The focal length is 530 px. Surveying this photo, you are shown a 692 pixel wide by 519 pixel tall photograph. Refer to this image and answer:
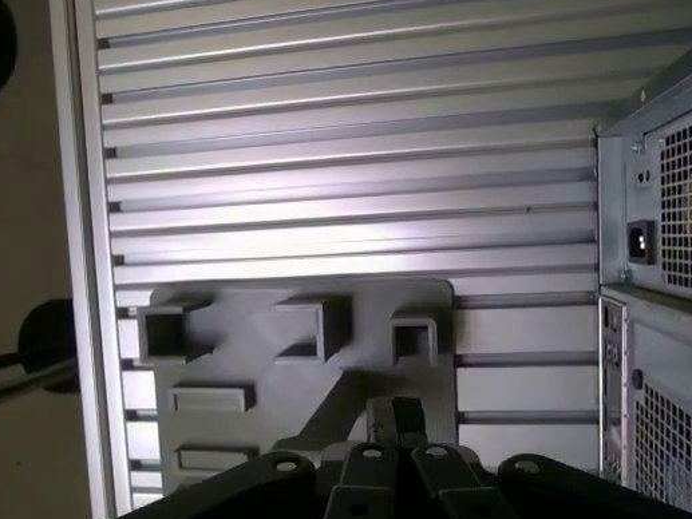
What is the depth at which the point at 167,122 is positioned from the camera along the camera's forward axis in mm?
384

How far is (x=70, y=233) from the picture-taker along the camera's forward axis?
403 mm

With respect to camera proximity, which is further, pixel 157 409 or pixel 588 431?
pixel 157 409

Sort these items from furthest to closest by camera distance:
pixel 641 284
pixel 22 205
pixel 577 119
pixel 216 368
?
1. pixel 22 205
2. pixel 216 368
3. pixel 577 119
4. pixel 641 284

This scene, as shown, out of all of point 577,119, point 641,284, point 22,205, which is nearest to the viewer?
point 641,284

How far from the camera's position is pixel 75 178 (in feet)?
1.31

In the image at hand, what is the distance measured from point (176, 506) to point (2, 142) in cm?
148.5

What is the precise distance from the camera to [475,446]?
1.152 feet

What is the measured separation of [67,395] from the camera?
1307mm

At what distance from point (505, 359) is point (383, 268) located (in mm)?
100

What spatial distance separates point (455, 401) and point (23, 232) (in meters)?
1.30

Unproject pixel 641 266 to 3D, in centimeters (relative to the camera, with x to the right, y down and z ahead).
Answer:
(16.5, 0.4, 29.0)

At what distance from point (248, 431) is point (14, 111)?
4.137 feet

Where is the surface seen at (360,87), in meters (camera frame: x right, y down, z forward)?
(0.010, -0.114, 0.354)

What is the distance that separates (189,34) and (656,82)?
297mm

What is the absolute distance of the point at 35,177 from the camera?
128.4 cm

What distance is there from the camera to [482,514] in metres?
0.09

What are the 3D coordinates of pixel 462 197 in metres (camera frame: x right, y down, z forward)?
(0.076, -0.040, 0.345)

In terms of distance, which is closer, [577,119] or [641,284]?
[641,284]

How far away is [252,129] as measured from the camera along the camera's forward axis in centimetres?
37.1

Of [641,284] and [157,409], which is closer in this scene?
[641,284]

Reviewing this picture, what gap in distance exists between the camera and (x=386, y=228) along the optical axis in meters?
0.36

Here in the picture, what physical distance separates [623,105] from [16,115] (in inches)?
55.19
